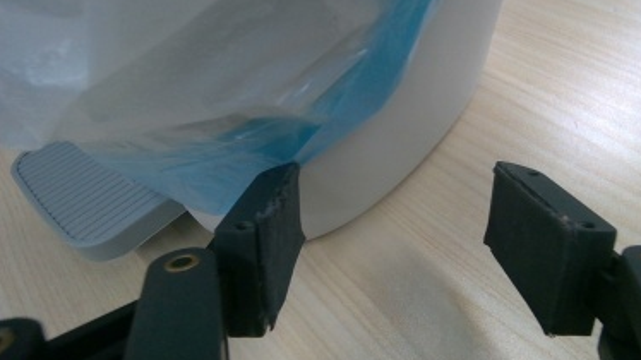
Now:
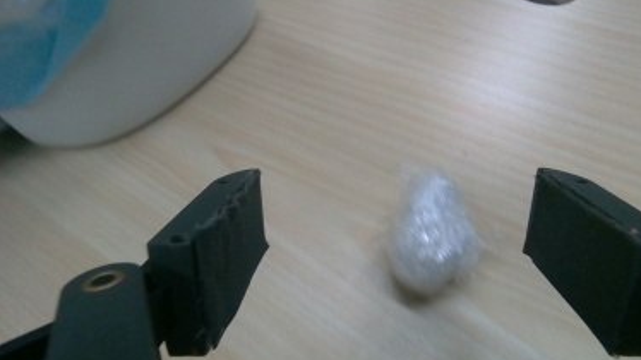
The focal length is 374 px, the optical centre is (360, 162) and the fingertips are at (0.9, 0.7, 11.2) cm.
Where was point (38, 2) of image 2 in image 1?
[315, 94]
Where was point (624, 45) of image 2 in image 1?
out of view
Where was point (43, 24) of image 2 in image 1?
[305, 123]
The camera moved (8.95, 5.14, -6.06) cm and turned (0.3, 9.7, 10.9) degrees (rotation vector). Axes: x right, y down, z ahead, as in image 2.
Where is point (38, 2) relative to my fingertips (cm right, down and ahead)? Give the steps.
Same point in image 1: (315, 94)
Lens distortion: small
Corrected for the turn = (315, 94) rotated by (-0.3, -9.7, -10.9) degrees = (237, 110)
Shift in x = 237 - 38 = 199 px
Pixels from centre = 237 - 360 = -123 px
Depth = (focal length * move right - pixels from centre * move ahead) / shift = (374 * 8.95 - (-123) * (-6.06)) / 199 = (3347.3 - 745.38) / 199 = 2601.92 / 199 = 13.1 cm
Right of the camera: about -11.4 cm
Down from the camera: about -5.7 cm
From the fingertips = (right, down, depth) - fingertips = (-11.4, -5.7, 13.1) - (0.9, 0.7, 11.2) = (-12.3, -6.4, 1.9) cm
If I closed now, would that point be between the fingertips? no
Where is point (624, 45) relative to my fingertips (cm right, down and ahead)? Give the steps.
Same point in image 1: out of view, so can't triangulate
Depth by eye: about 24.6 cm
Right of the camera: about 17.6 cm
Down from the camera: about -7.8 cm
From the fingertips = (right, down, depth) - fingertips = (17.6, -7.8, 24.6) - (0.9, 0.7, 11.2) = (16.7, -8.5, 13.4) cm
If I closed now, would that point be between the fingertips? no
